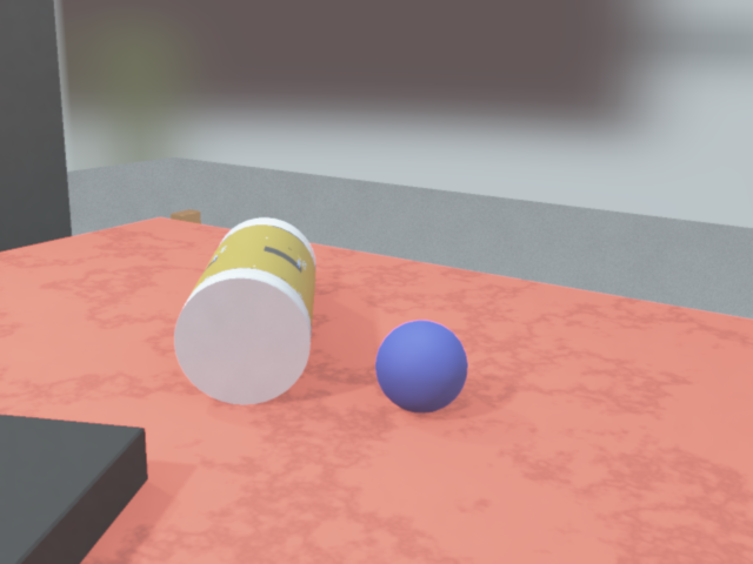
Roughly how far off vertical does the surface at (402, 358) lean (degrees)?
28
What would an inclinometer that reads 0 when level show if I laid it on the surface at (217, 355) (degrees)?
90
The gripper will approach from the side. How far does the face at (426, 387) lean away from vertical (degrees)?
3
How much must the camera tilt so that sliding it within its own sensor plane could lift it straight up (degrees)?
16
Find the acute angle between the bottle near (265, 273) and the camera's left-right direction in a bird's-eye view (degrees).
87
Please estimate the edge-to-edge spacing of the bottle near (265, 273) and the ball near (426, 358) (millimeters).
29
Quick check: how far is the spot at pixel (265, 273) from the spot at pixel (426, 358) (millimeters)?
79
